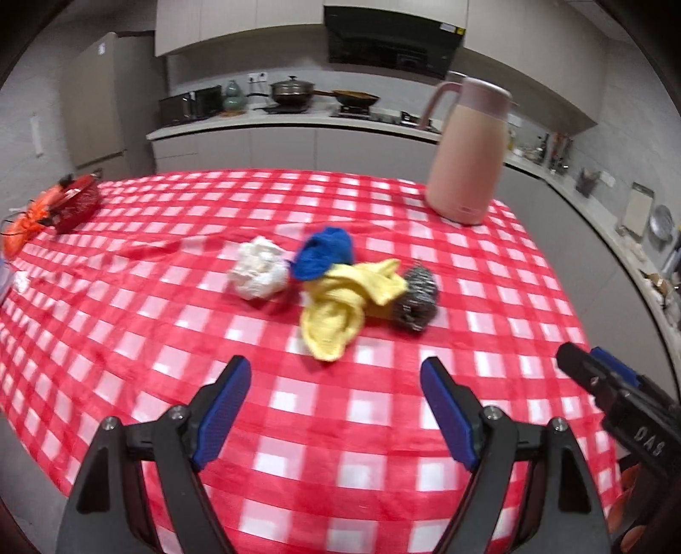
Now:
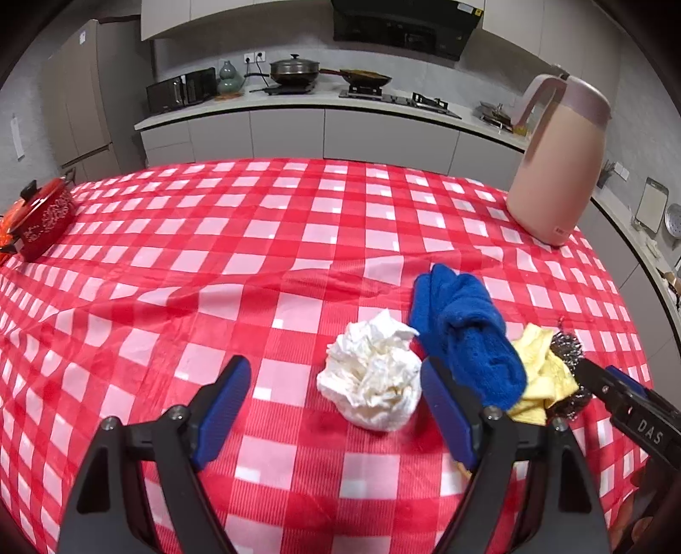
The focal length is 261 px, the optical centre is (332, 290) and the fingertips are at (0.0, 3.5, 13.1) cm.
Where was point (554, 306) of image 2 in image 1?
[439, 260]
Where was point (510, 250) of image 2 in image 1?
[404, 222]
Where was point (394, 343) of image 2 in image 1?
[262, 249]
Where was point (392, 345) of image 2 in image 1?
[261, 250]
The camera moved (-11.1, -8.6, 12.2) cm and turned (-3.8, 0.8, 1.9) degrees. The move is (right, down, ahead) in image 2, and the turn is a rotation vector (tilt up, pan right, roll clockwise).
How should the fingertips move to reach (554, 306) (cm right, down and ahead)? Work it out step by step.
Same point in image 1: (439, 260)
Lens distortion: too large to triangulate
Depth ~ 21.6 cm
Right of the camera ~ 25.3 cm
Down from the camera ~ 1.8 cm
From the fingertips = (right, down, depth) - fingertips = (25.3, 1.8, 21.6) - (0.0, 3.5, 13.1) = (25.3, -1.7, 8.5) cm
Would the fingertips close on that exact spot? no
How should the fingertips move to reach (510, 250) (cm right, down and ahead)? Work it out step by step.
Same point in image 1: (404, 222)
Lens distortion: too large to triangulate
Depth ~ 25.9 cm
Right of the camera ~ 21.6 cm
Down from the camera ~ -4.8 cm
From the fingertips = (right, down, depth) - fingertips = (21.6, -4.8, 25.9) - (0.0, 3.5, 13.1) = (21.6, -8.3, 12.8) cm
Would the fingertips close on that exact spot? no
